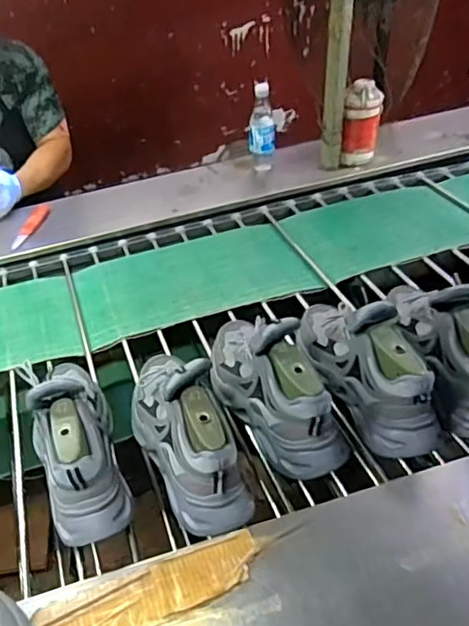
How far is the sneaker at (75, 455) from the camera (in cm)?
81.8
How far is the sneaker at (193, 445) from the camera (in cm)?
80.6
